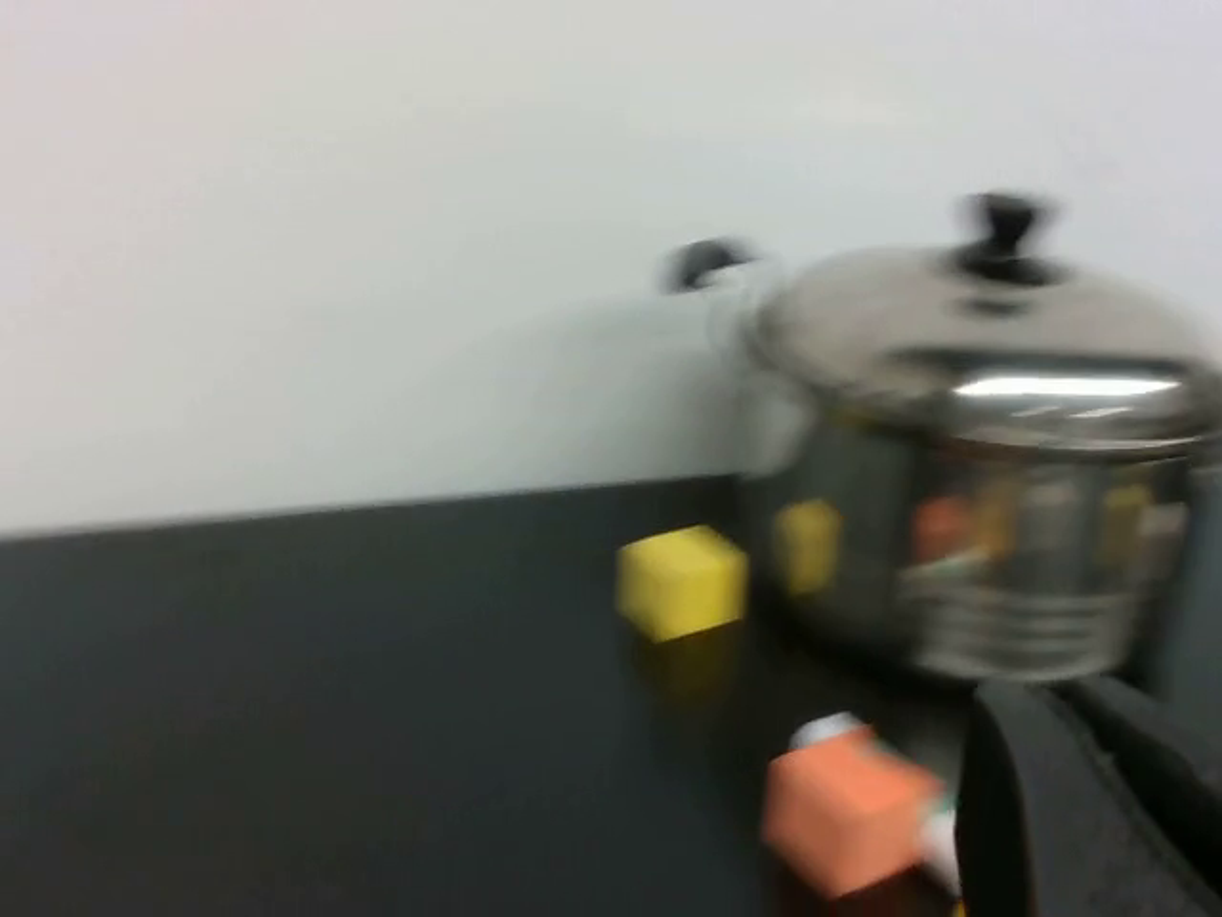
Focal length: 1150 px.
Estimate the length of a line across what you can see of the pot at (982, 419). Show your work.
True size ≈ 21.4 cm
Opposite edges: (978, 199), (978, 677)
Size in pixels = 677 - 199 = 478 px
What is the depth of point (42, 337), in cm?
59.7
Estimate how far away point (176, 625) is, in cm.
53.7
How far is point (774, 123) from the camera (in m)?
0.675
